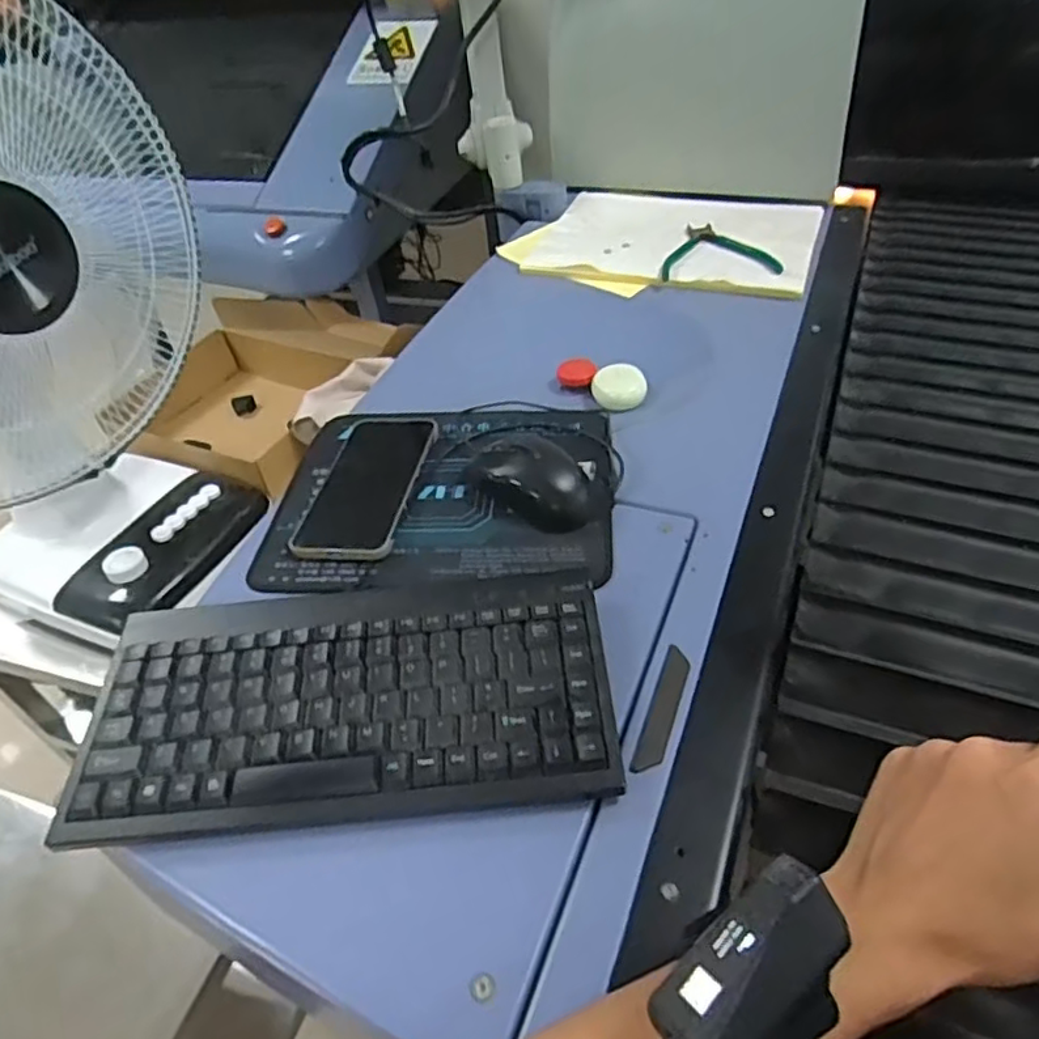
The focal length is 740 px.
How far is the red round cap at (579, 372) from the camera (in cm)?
72.4
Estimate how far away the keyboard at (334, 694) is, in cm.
42.4
